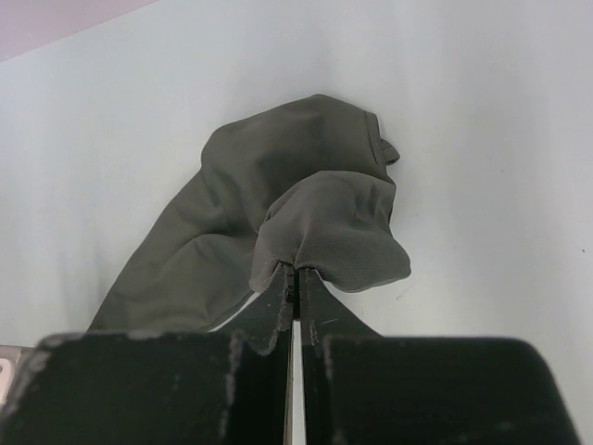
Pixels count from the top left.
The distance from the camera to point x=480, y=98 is 35 cm.
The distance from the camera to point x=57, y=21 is 47 cm.
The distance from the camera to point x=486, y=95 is 35 cm.
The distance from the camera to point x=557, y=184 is 33 cm.
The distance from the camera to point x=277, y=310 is 9 cm.
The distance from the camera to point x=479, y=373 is 3 cm.
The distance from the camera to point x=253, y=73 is 42 cm.
